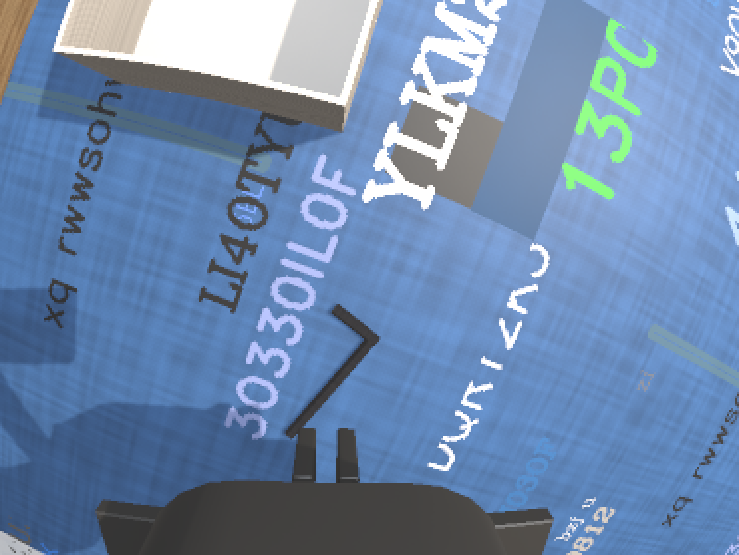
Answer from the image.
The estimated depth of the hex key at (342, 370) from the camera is 20 centimeters.
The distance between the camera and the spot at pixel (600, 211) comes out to 21 centimeters.
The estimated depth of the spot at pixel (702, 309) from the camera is 22 centimeters.
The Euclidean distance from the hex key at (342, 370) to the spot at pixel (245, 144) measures 11 centimeters.
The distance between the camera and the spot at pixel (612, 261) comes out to 21 centimeters.
